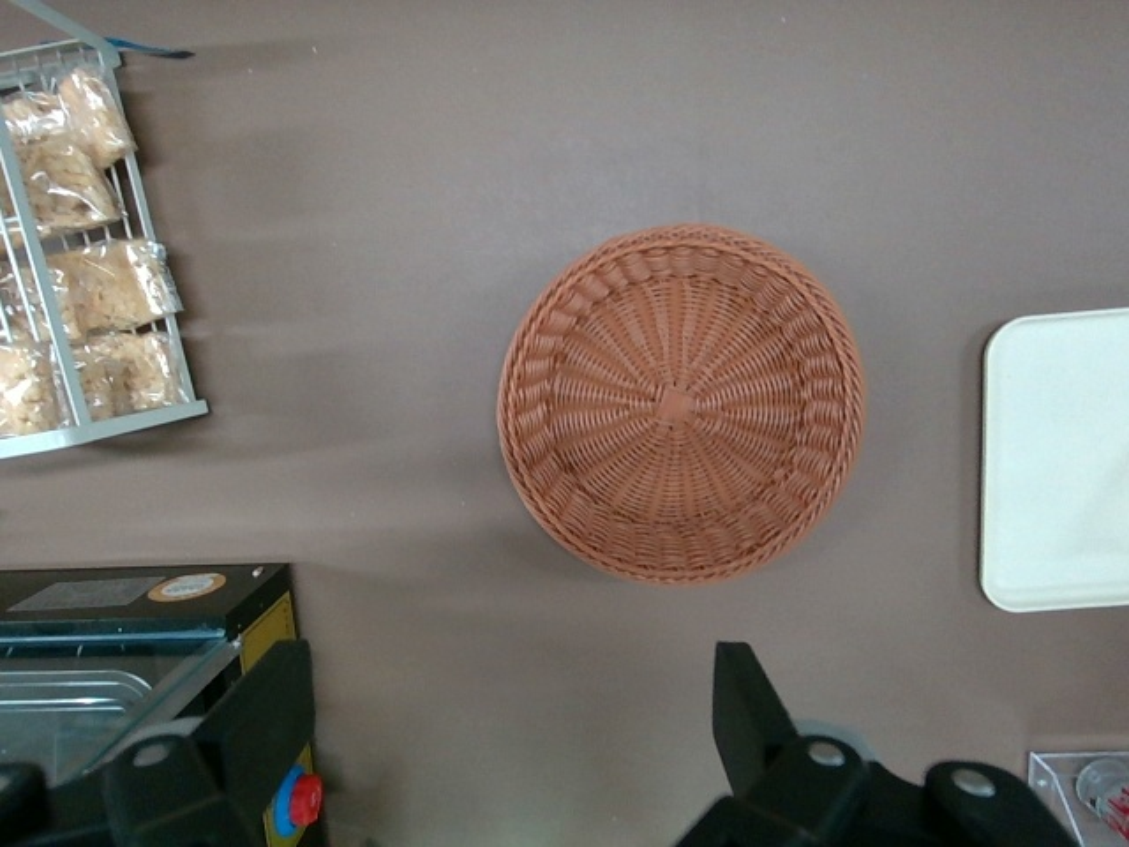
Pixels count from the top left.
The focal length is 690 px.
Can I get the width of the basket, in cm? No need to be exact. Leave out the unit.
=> 29
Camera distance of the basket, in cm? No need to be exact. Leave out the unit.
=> 59
